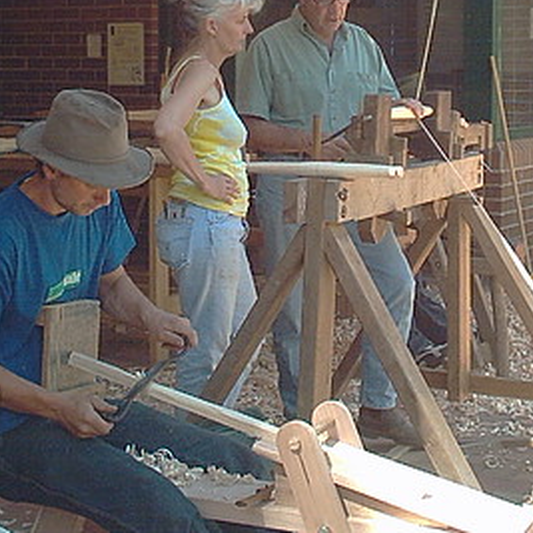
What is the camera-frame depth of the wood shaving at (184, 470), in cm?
343.4
